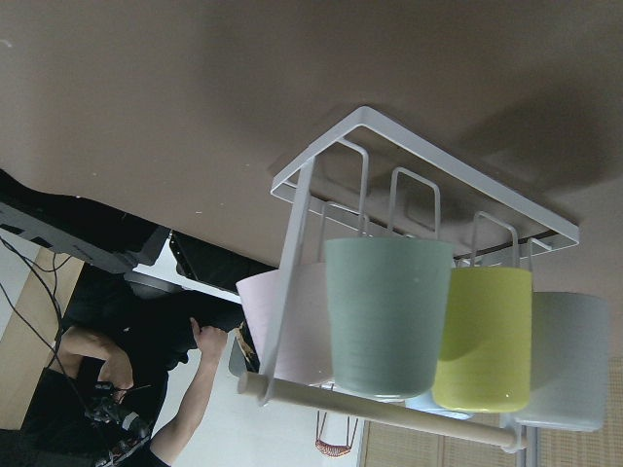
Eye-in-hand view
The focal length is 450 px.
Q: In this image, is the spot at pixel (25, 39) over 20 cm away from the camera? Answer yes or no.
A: yes
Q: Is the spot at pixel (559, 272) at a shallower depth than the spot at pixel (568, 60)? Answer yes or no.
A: no
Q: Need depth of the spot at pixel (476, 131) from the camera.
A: ~28.2 cm
